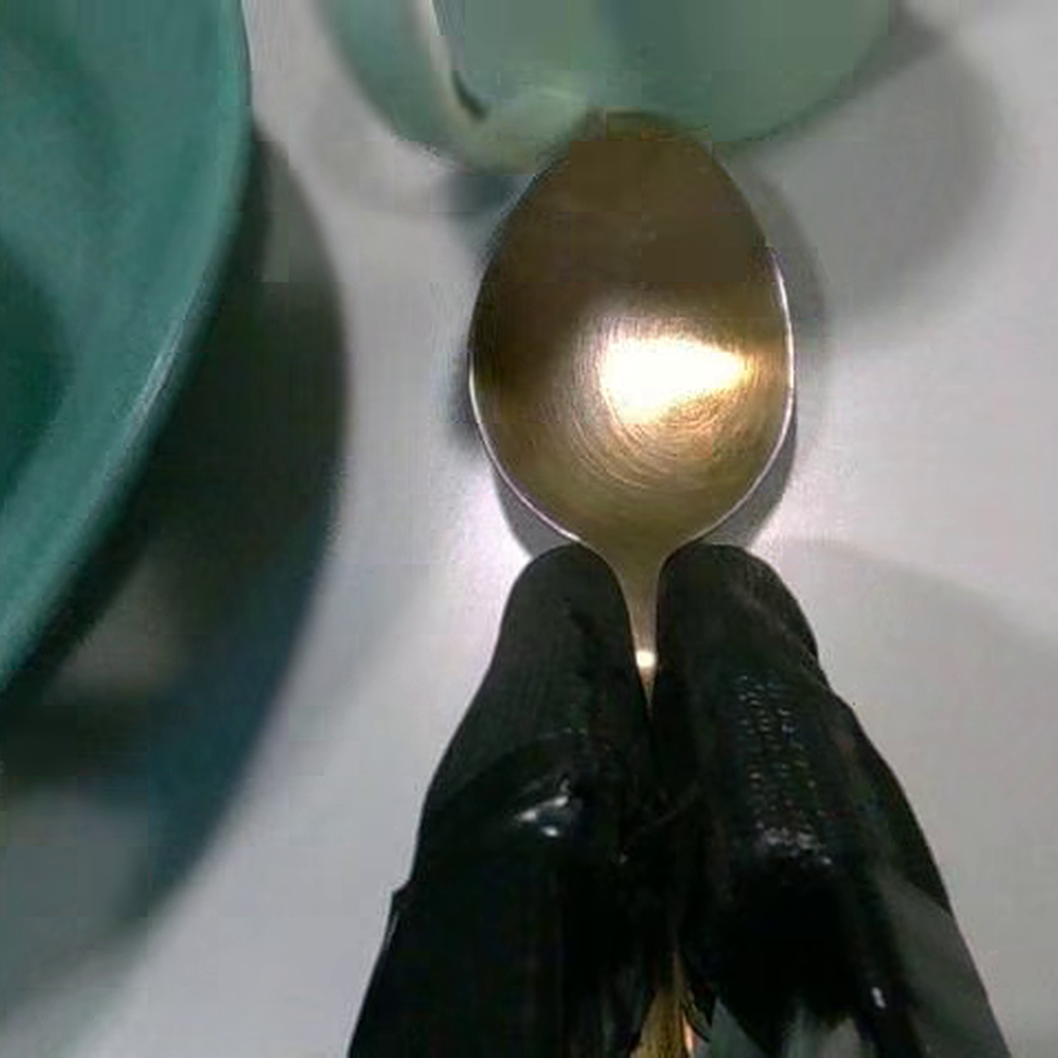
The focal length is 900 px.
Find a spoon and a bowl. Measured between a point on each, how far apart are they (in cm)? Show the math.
Spoon: pixel (631, 325), depth ≈ 11.5 cm
Bowl: pixel (58, 142), depth ≈ 13.2 cm
Gap in the image plane ≈ 8.8 cm
Depth gap = 13.2 - 11.5 = 1.7 cm
Straight-line distance = √(gap in the image plane² + depth gap²) = √(8.8² + 1.7²) = 9.0 cm
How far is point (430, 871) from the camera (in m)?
0.061
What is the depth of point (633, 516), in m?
0.111
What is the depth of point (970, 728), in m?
0.100
